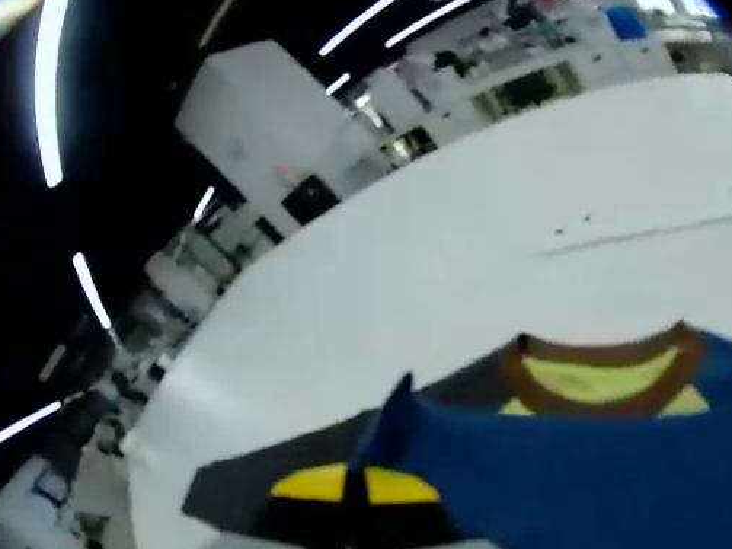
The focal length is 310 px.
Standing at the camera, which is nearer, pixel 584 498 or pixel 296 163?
pixel 584 498

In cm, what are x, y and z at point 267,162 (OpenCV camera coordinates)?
(-92.3, -110.8, 269.7)

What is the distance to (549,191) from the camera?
0.331 m

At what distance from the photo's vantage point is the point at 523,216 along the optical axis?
0.329 meters

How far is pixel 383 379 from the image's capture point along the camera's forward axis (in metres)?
0.276

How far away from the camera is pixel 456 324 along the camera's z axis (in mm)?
271

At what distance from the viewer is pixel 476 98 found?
1928 millimetres

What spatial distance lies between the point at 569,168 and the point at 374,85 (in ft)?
6.861

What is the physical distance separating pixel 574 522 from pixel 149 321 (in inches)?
240.93

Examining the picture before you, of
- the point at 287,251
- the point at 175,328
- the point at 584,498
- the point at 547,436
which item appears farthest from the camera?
the point at 175,328

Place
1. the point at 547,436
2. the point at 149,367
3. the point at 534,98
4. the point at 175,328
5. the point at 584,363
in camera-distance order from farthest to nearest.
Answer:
the point at 175,328, the point at 149,367, the point at 534,98, the point at 584,363, the point at 547,436

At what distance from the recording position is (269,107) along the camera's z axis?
239.7cm

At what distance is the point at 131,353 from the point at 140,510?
5.469 metres

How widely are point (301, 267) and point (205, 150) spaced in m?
2.889

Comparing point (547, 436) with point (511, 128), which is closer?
point (547, 436)

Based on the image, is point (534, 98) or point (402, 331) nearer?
point (402, 331)

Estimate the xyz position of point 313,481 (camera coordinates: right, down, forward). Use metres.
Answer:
(-0.017, 0.070, 0.085)

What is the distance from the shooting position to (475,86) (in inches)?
71.51

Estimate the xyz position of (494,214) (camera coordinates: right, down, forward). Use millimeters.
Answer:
(169, -83, 376)

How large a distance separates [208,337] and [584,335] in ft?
3.834

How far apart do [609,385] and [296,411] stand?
0.314 m

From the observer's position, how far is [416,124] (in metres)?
2.033

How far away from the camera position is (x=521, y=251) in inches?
11.27
